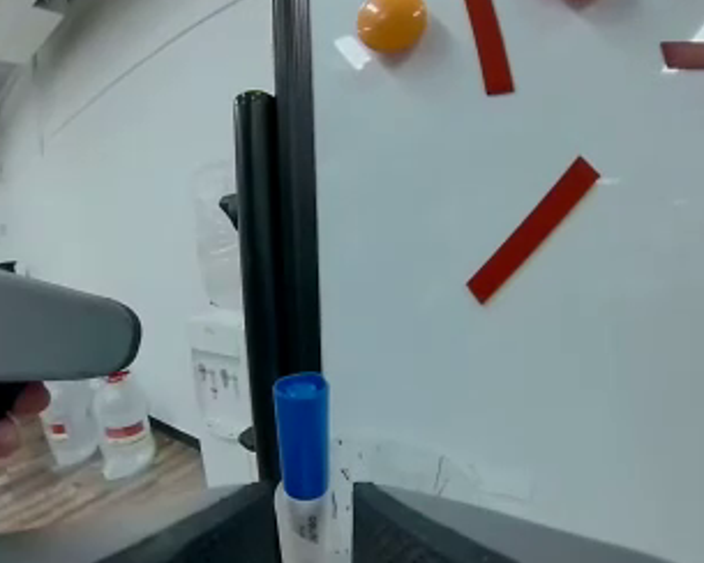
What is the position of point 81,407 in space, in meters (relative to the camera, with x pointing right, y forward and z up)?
(-1.468, 1.488, -0.674)

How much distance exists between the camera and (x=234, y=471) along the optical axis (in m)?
1.189

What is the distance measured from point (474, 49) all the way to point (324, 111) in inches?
2.69

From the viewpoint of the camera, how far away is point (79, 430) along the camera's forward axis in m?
1.497

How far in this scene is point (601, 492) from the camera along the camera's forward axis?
11.6cm

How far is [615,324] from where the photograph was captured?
0.113 meters

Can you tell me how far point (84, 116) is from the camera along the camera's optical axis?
6.030ft

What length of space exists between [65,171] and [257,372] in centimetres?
286.8

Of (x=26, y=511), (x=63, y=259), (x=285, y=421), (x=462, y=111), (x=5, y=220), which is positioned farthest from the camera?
(x=5, y=220)

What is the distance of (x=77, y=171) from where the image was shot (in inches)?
76.19

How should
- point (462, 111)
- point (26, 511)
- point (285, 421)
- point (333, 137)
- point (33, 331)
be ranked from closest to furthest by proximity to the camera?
point (33, 331)
point (285, 421)
point (462, 111)
point (333, 137)
point (26, 511)

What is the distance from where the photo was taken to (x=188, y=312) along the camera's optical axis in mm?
1534

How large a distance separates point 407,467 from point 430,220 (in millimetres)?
113

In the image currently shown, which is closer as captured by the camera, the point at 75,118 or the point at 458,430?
the point at 458,430

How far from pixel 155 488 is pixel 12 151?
146.13 inches

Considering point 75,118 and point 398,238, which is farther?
point 75,118

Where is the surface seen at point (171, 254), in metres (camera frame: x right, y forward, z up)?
(-0.868, 1.552, 0.141)

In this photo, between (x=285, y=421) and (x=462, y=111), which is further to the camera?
(x=462, y=111)

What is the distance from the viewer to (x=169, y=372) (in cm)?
167.4

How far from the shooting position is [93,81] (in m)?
1.764

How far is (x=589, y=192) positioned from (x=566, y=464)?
106mm

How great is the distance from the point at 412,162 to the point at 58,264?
3.127 m

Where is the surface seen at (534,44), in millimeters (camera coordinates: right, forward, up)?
(70, 114, 89)
